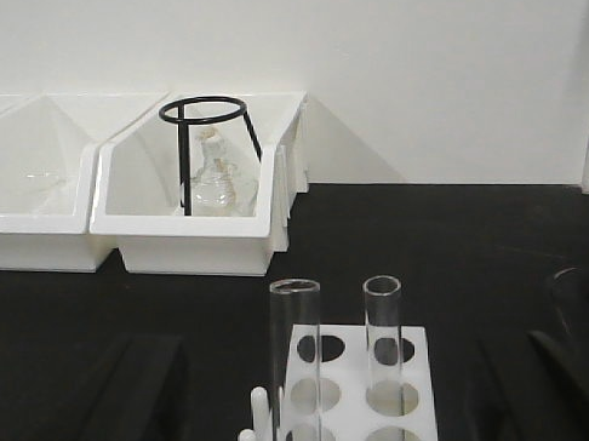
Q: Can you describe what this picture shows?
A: Two clear glass tubes stand in a white holder with round holes on a dark surface, with white bins behind them, one holding a black ring stand and a glass vessel.
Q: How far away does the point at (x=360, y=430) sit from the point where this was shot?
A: Its depth is about 240 mm.
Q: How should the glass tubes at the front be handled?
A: Grip gently and lift straight up
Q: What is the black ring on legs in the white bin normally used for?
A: Supporting glassware, often above a burner
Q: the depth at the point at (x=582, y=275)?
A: Roughly 501 mm from the viewpoint.
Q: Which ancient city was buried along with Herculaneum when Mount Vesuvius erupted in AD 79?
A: Pompeii was buried in that eruption.
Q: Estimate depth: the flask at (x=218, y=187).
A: Estimated at 593 mm.
